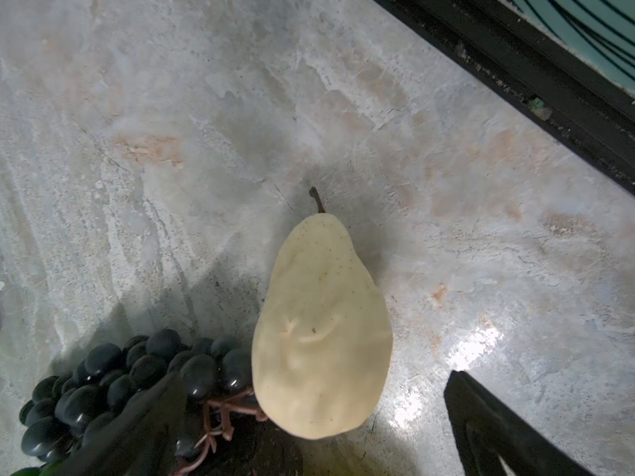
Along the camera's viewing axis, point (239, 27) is 6.5 inches out.
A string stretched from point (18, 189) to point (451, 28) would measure 12.5 inches.
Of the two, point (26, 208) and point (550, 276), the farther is point (26, 208).
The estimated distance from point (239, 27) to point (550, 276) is 8.7 inches.
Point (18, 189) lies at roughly 8.0 inches from the camera.
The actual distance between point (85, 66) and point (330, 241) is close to 8.5 inches.
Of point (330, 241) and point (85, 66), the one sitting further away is point (85, 66).
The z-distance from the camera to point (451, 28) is 5.9 inches.
